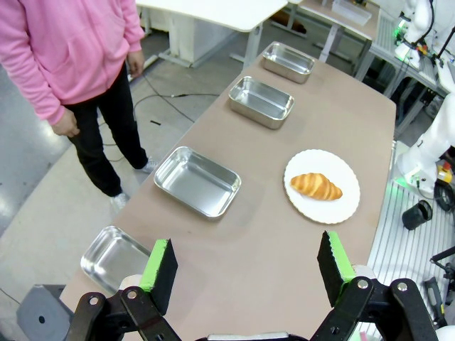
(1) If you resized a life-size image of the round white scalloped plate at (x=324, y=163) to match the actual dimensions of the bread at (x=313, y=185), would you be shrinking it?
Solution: yes
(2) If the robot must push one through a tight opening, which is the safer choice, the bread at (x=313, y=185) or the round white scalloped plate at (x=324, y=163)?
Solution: the bread
